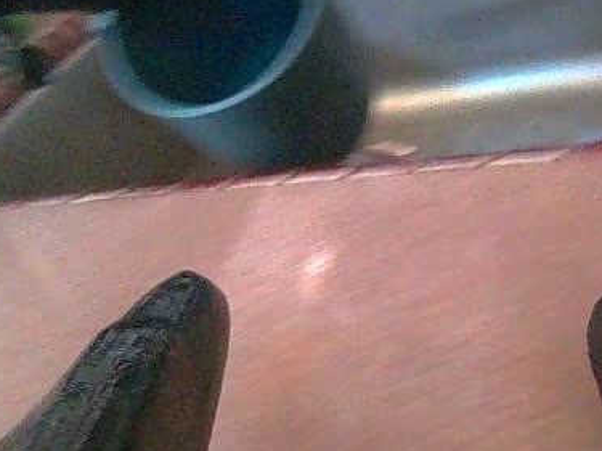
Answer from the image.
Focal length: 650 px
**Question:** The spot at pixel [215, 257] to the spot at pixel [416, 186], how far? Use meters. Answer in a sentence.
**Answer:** I get 0.055 m.

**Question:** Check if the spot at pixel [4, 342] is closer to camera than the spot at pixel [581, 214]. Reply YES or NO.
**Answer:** NO

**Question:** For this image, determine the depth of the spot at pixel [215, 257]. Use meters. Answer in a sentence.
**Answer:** It's 0.169 m away.

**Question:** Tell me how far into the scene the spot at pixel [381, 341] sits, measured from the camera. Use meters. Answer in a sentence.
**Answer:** It's 0.130 m away.

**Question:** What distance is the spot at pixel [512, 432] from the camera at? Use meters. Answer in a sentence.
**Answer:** Its depth is about 0.105 m.

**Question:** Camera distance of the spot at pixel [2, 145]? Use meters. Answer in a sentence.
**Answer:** It's about 0.332 m away.

